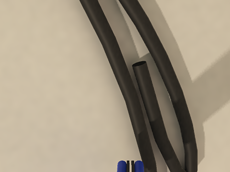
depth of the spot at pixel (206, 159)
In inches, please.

5.8in.

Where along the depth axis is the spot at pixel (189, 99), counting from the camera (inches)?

5.3in.

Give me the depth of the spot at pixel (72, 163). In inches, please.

4.9in.

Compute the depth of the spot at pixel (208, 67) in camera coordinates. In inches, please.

5.3in.

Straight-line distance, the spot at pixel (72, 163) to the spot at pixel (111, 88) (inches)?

1.6in.

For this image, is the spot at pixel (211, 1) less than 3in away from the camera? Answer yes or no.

No.

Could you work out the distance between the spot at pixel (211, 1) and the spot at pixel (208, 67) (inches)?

1.3in.

